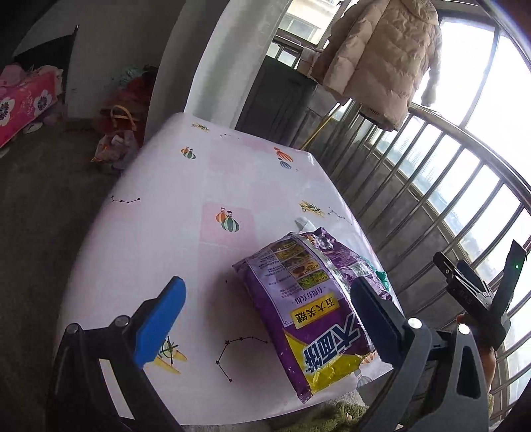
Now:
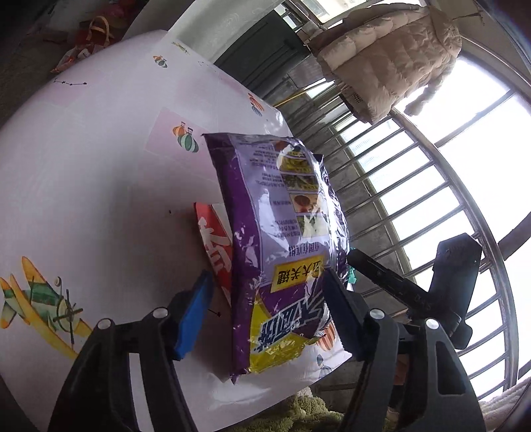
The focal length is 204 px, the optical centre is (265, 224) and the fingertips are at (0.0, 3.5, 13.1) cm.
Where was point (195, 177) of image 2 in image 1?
[241, 252]
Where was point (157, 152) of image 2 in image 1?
[209, 242]
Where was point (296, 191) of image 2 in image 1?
[293, 267]
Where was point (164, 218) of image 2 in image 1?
[223, 286]
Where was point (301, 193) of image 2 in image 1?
[297, 266]
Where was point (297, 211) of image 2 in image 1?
[296, 278]
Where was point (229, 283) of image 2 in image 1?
[266, 329]
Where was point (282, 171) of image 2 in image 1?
[282, 261]
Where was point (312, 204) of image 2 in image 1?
[307, 267]
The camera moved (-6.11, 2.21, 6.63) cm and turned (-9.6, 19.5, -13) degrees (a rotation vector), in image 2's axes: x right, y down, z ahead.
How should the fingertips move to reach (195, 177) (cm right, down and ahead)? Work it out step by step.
In image 1: (241, 252)
Lens distortion: too large to triangulate
Depth by eye: about 20.1 cm
Right of the camera: about -7.3 cm
Down from the camera: about -4.8 cm
From the fingertips = (right, down, depth) - fingertips = (-7.3, -4.8, 20.1) - (0.0, 3.5, 13.1) = (-7.3, -8.3, 7.0) cm
Would the fingertips close on that exact spot? no
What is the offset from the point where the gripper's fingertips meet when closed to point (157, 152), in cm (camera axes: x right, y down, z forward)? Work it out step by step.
In image 1: (209, 242)
Lens distortion: too large to triangulate
Depth by eye: about 17.3 cm
Right of the camera: about -10.7 cm
Down from the camera: about -7.1 cm
From the fingertips = (right, down, depth) - fingertips = (-10.7, -7.1, 17.3) - (0.0, 3.5, 13.1) = (-10.7, -10.6, 4.2) cm
Would the fingertips close on that exact spot? no
